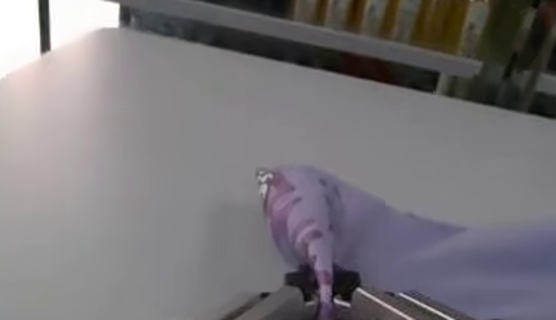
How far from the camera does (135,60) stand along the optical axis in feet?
1.58

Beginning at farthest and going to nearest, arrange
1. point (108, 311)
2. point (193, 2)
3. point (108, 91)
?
1. point (193, 2)
2. point (108, 91)
3. point (108, 311)

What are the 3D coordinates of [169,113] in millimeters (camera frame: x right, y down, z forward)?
(-87, -38, 397)

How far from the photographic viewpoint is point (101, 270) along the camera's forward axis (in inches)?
9.40

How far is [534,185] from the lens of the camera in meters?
0.40

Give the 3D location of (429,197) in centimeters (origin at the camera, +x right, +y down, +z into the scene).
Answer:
(11.1, 2.8, 35.6)

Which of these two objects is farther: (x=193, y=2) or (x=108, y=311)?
(x=193, y=2)

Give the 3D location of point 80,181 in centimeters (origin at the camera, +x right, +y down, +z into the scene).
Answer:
(-11.9, 1.3, 29.7)

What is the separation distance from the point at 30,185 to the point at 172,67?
229mm

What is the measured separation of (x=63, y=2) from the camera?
1629 mm

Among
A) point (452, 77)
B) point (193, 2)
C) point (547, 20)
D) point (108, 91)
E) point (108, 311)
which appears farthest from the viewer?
point (452, 77)

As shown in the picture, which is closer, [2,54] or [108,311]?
[108,311]

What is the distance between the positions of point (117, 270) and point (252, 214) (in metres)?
0.09

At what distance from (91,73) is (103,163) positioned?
15.2 centimetres

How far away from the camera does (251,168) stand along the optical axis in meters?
0.35

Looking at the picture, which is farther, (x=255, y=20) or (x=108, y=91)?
(x=255, y=20)

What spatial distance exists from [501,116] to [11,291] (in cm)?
49.5

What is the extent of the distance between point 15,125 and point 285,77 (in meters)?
0.27

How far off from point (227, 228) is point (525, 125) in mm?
393

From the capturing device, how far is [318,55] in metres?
1.29

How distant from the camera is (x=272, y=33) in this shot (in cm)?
106.2

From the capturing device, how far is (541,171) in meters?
0.43

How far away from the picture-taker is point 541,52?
3.071ft
